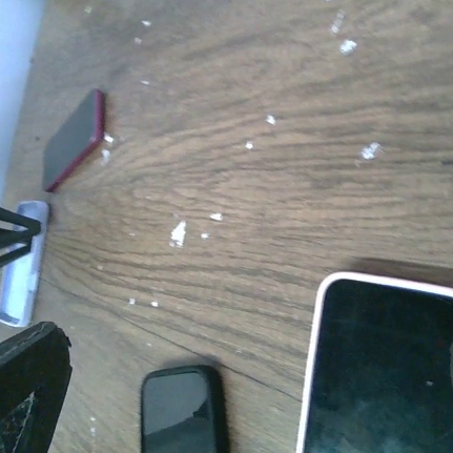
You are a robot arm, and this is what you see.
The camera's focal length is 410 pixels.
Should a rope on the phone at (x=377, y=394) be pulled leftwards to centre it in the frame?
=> Yes.
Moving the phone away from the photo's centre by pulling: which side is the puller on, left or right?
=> Right.
